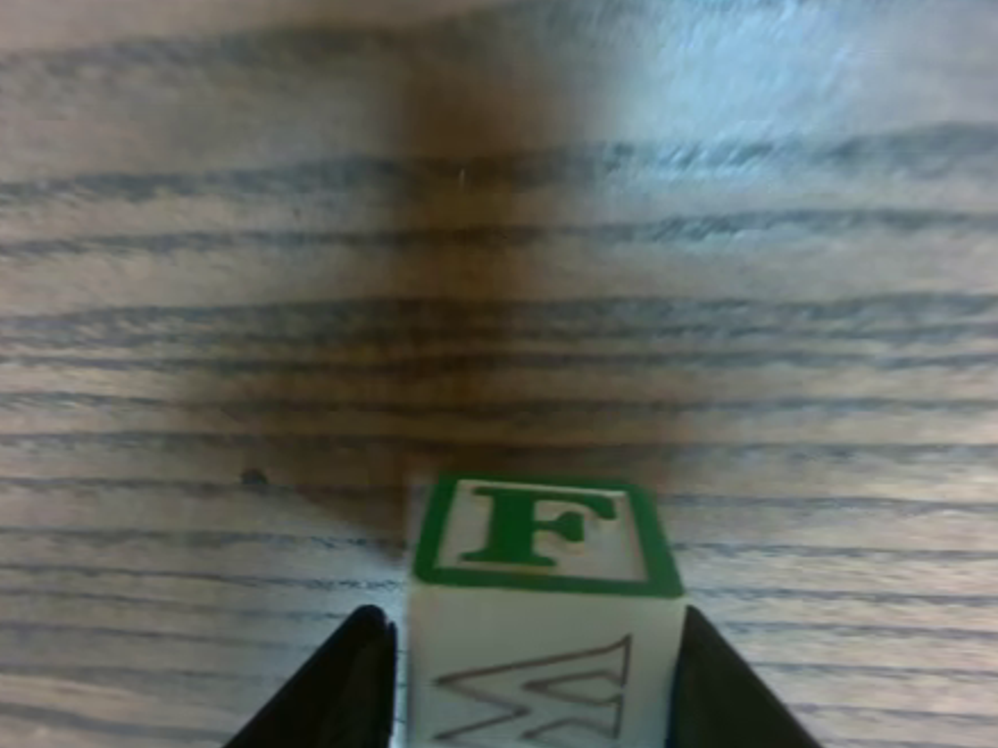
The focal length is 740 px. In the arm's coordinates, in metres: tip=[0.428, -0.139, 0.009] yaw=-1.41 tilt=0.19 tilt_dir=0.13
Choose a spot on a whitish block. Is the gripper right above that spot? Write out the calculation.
Whitish block: pixel (544, 580)
Where the gripper would land: (507, 647)
Offset right in the image: about 0.004 m
Offset up in the image: about 0.019 m
Image right, in the arm's axes = (cos(yaw), sin(yaw)) = (cos(-1.41), sin(-1.41)) = (0.160, -0.987)
Image up, in the arm's axes = (-sin(yaw), cos(yaw)) = (0.987, 0.160)
Move = offset right * image right + offset up * image up = 0.004 * (0.160, -0.987) + 0.019 * (0.987, 0.160) = (0.019, -0.001) m
Goal = tip + move = (0.428, -0.139) + (0.019, -0.001) = (0.447, -0.140) m
Length of the move = sqrt(0.019^2 + (-0.001)^2) = 0.019 m
Lined up (within 0.02 m)? 0.019 < 0.02, so yes
